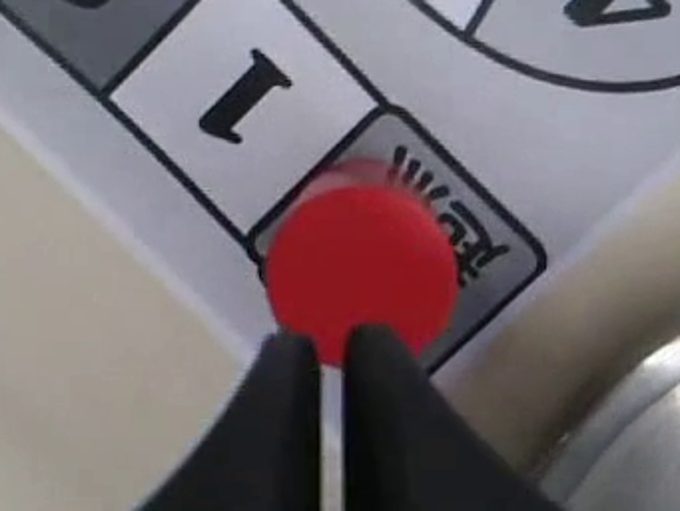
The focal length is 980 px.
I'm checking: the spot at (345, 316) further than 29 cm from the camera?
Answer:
no
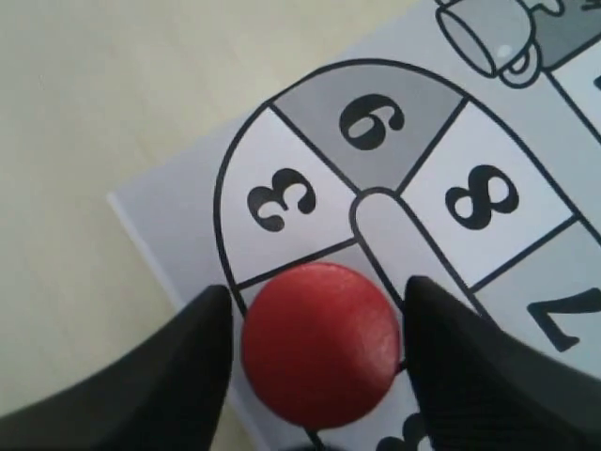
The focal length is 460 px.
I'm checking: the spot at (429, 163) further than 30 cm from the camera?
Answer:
no
